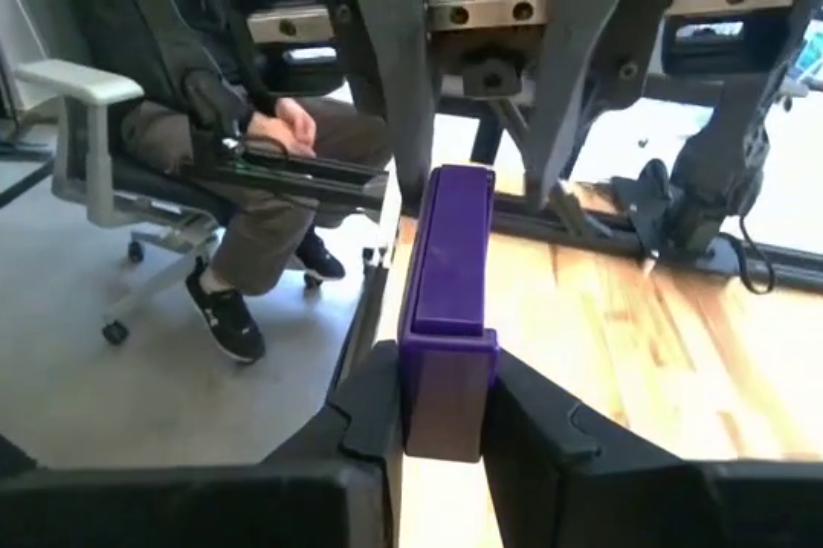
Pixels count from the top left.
Query: Longest side of the purple block — how long?
1: 6.6 cm
2: 11.2 cm
Result: 1
Query: The purple block width in centimeters?
Result: 1.3 cm
Query: Estimate the distance from the camera to the purple block.
1: 8.2 cm
2: 0.9 cm
3: 3.9 cm
4: 1.8 cm
Result: 1
Query: Length of the straight line joining the chair @ column 100, row 141 and the purple block @ column 446, row 374?
1: 253.5 cm
2: 116.6 cm
3: 24.7 cm
4: 53.6 cm
Result: 2
